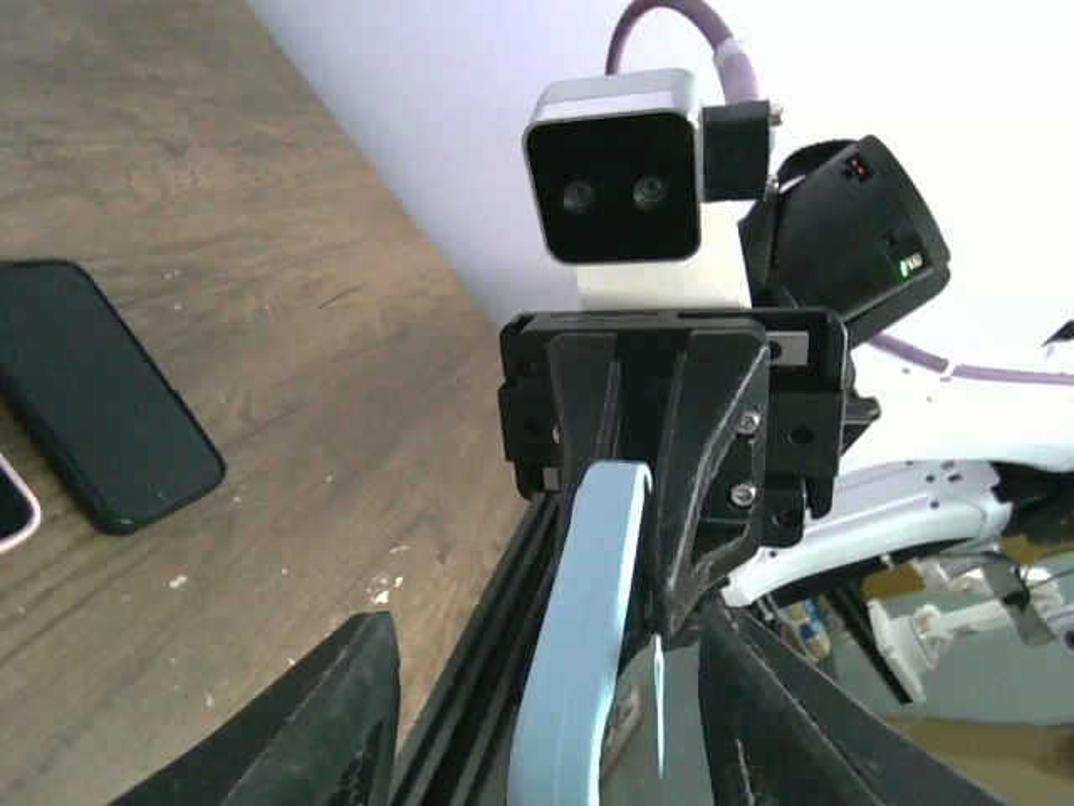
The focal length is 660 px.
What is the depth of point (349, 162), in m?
0.679
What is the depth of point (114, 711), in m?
0.280
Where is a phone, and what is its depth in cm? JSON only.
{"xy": [84, 387], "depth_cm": 33.1}
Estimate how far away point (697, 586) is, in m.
0.148
